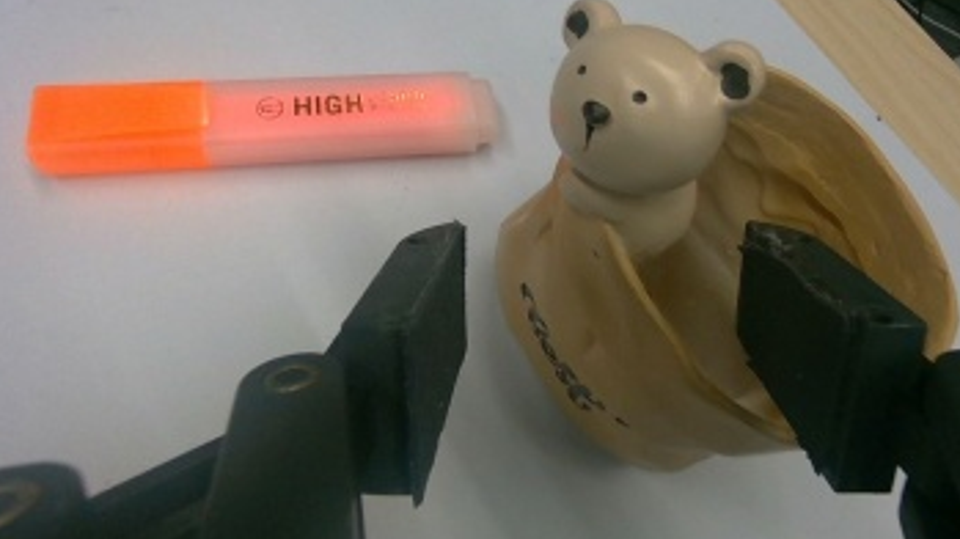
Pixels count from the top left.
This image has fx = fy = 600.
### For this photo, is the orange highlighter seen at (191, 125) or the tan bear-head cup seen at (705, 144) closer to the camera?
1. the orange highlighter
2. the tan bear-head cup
2. the tan bear-head cup

